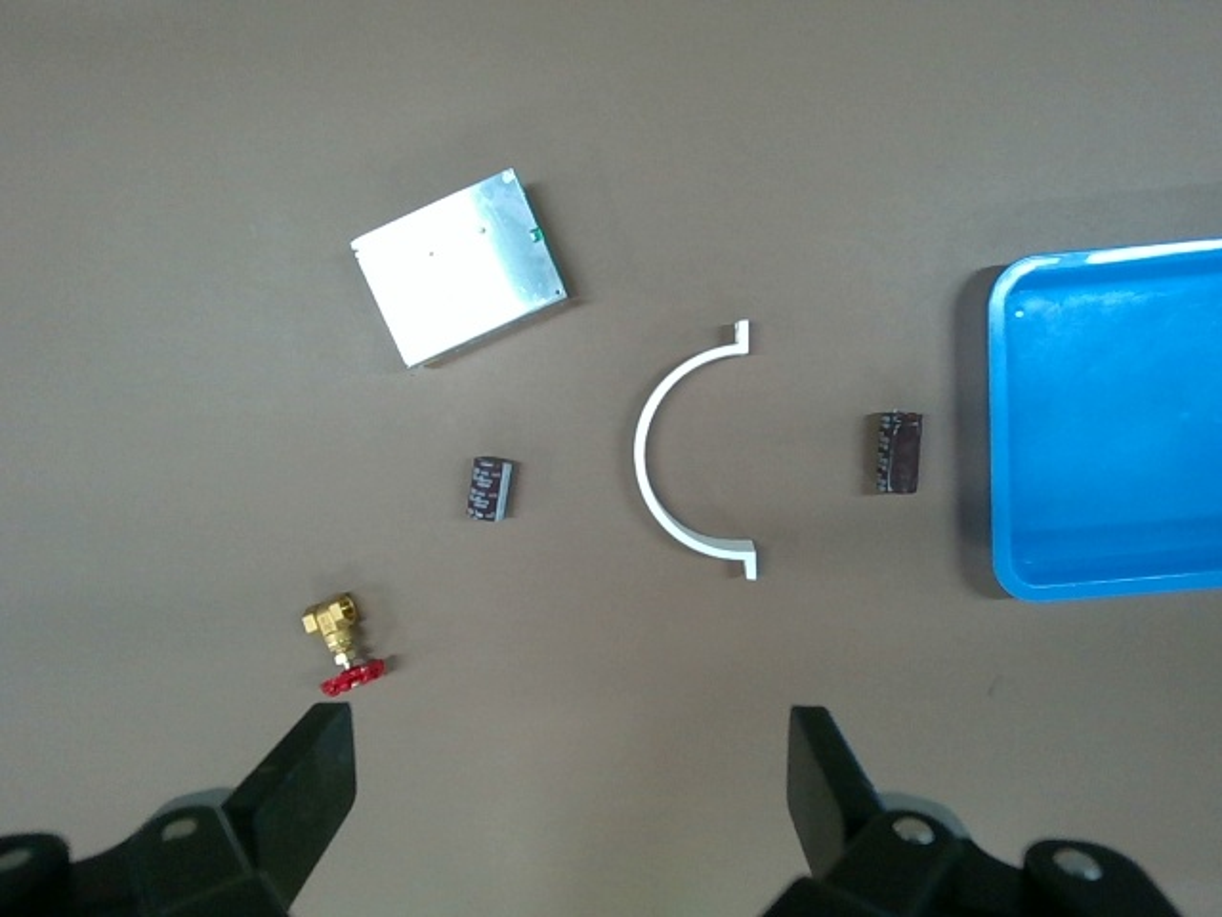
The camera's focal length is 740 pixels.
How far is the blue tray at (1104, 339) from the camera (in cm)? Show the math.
True span ≈ 26.0 cm
Edge pixels: (1105, 251), (1105, 595)
Apparent span = 595 − 251 = 344 px
Depth = focal length × true span ÷ apparent span = 740 × 26.0 ÷ 344 = 55.9 cm
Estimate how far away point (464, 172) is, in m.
0.562
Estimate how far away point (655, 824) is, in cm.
63.6
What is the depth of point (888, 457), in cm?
56.5
